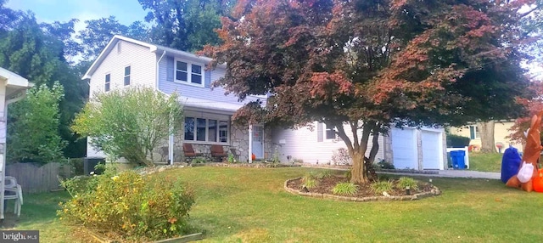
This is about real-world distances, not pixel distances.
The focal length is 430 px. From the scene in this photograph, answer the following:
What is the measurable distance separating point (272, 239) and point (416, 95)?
4.64 m

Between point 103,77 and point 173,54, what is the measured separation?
18.1 feet

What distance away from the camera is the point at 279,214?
8.28 metres

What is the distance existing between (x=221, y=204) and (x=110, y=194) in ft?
11.2

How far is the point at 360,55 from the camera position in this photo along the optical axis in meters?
10.8

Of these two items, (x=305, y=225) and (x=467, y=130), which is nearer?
(x=305, y=225)

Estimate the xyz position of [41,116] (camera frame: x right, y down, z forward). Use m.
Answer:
(-7.12, -0.14, 13.39)

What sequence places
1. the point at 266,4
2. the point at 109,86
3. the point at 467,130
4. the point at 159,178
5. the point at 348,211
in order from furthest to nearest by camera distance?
the point at 467,130 → the point at 109,86 → the point at 266,4 → the point at 348,211 → the point at 159,178

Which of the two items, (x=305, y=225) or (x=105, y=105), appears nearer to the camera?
(x=305, y=225)

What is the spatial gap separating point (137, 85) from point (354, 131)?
394 inches

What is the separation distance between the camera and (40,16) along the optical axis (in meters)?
30.5

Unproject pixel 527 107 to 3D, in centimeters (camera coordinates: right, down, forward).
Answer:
(697, -38, 1176)

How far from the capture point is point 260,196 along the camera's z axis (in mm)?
10211

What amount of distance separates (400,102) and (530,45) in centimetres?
465

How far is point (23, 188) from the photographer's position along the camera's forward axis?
43.9ft

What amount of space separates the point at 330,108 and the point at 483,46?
3.49 metres

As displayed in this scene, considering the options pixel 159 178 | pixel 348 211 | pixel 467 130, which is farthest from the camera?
pixel 467 130

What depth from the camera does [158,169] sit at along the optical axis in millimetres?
15336

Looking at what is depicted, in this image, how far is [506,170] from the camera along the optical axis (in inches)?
527

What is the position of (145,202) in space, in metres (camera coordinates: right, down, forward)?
(-1.81, 1.17, 6.21)

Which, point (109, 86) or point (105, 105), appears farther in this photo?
point (109, 86)

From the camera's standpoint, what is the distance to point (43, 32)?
95.2ft

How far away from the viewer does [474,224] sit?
7359 mm
